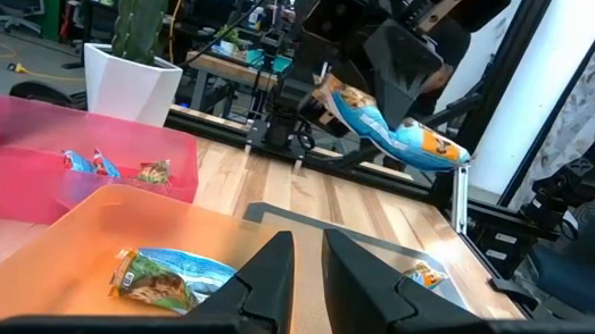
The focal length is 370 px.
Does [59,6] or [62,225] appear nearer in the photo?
[62,225]

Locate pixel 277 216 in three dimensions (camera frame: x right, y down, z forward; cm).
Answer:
(-3.0, 7.2, 53.3)

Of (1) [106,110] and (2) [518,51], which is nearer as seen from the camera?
(1) [106,110]

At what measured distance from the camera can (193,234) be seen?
35.9cm

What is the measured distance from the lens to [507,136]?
11.519ft

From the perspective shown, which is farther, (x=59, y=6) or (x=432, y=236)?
(x=59, y=6)

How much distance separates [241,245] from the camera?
1.199 feet

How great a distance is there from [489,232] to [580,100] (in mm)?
2551

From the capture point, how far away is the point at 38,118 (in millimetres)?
477

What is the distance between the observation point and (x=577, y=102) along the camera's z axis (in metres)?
2.77

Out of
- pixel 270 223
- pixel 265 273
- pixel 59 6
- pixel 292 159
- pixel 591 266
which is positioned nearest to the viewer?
pixel 265 273

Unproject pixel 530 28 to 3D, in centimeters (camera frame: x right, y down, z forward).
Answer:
(40.8, -24.2, 67.6)

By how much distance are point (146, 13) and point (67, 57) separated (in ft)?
17.72

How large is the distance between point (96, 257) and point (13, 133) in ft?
0.91

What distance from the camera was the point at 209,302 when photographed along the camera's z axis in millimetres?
62

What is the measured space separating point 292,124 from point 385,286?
0.69m

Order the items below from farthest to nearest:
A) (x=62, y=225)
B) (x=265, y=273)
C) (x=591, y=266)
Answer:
1. (x=591, y=266)
2. (x=62, y=225)
3. (x=265, y=273)

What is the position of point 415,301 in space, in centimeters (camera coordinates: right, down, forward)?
(2.1, 2.3, 6.4)

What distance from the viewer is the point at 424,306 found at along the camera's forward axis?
0.204ft

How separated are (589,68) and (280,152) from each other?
2.99 metres

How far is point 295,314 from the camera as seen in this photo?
13.74 inches

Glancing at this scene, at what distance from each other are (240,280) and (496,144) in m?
4.01

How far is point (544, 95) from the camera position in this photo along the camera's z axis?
3.22 metres
